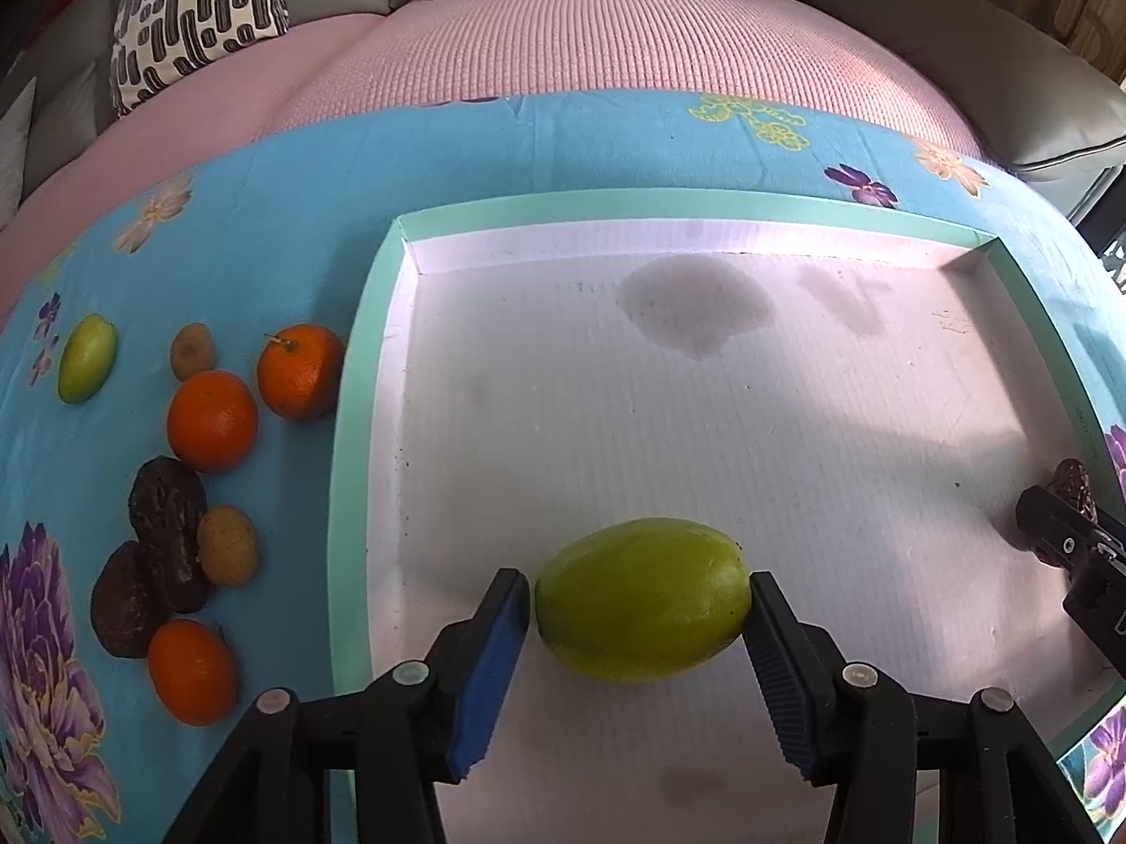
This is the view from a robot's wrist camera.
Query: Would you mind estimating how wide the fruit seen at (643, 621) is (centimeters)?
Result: 5 centimeters
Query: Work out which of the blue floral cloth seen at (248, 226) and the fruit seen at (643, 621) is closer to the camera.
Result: the fruit
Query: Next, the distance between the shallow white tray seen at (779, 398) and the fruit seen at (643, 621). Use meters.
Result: 0.10 meters
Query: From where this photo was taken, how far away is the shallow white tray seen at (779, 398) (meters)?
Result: 0.17 meters
